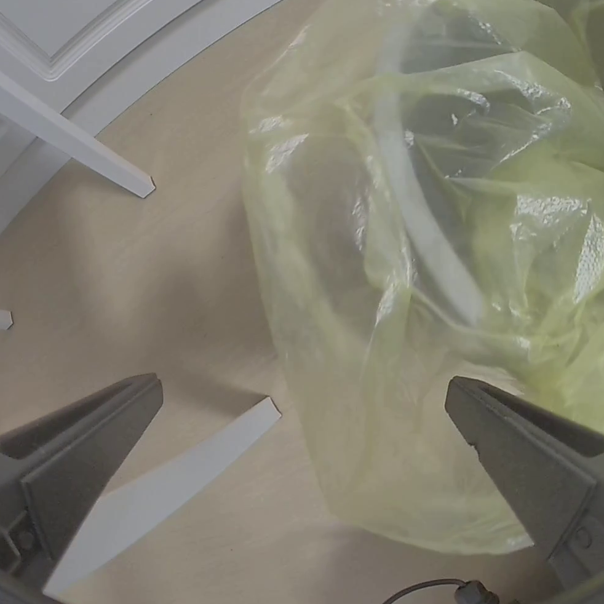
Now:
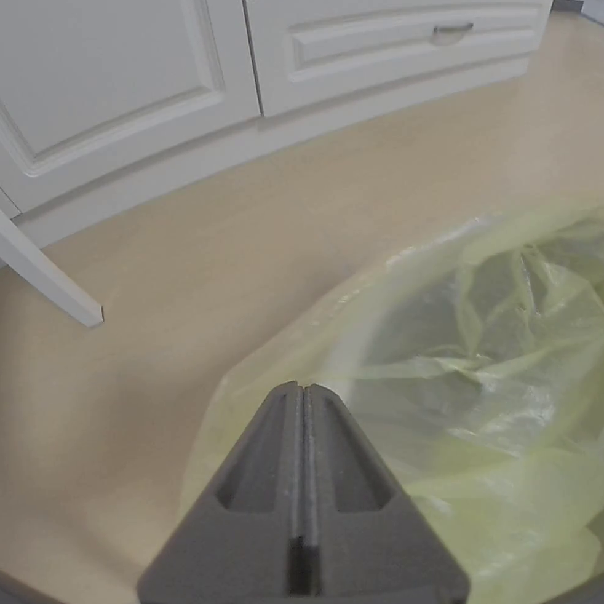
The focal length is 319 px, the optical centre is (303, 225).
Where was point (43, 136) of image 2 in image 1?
[54, 37]
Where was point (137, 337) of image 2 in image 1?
[190, 192]
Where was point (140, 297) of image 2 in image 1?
[184, 158]
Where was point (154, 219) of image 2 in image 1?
[177, 89]
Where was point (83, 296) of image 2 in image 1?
[131, 168]
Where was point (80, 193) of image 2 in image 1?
[102, 84]
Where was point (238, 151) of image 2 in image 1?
[244, 7]
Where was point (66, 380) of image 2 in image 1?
[134, 250]
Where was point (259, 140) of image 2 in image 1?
out of view
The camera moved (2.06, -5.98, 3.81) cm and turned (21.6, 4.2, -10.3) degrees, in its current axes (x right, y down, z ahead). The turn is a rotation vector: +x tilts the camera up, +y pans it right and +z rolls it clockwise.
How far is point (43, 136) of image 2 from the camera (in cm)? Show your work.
Same point in image 1: (54, 37)
Lens distortion: too large to triangulate
Estimated depth ≈ 33.5 cm
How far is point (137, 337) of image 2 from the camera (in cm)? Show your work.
Same point in image 1: (190, 192)
Lens distortion: too large to triangulate
Estimated depth ≈ 35.4 cm
